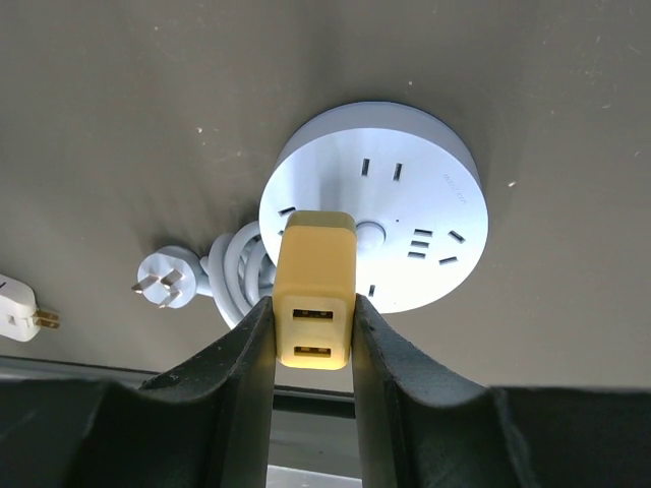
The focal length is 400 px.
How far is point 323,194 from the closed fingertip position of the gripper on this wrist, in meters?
0.047

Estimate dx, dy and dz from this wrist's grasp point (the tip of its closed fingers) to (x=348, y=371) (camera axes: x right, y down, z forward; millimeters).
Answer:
(21, 75, 156)

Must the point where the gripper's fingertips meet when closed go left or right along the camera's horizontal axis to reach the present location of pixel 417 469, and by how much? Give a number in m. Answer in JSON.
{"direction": "right", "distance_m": 0.017}

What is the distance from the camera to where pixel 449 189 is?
0.158 m

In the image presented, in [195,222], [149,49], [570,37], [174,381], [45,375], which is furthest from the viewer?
[45,375]

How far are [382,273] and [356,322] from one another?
76mm

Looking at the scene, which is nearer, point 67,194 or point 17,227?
point 67,194

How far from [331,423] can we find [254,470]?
11.69 inches

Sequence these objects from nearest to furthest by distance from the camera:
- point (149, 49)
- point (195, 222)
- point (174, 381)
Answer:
point (174, 381) → point (149, 49) → point (195, 222)

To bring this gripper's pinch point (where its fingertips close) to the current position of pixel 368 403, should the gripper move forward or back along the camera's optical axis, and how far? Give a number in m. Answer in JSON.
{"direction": "back", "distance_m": 0.065}

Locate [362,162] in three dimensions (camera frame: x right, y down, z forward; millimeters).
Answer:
(15, -33, 157)

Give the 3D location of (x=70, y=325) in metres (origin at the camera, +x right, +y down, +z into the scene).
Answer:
(-0.217, 0.067, 0.335)

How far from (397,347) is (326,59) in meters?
0.121

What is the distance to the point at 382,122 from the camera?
151 mm

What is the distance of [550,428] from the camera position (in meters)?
0.032

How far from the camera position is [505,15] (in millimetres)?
141

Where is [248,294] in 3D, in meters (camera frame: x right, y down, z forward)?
(-0.040, 0.024, 0.207)

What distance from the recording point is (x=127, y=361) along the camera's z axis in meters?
0.357

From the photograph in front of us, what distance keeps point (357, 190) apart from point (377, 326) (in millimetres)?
72

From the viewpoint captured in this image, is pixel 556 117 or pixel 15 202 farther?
pixel 15 202

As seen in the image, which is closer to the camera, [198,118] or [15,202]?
[198,118]

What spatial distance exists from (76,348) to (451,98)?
373 millimetres

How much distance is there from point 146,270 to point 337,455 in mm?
272

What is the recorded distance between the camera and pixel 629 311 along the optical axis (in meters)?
0.218

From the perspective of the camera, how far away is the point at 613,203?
17.9cm

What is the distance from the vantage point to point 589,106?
15.5 centimetres

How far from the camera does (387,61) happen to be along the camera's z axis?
158 mm
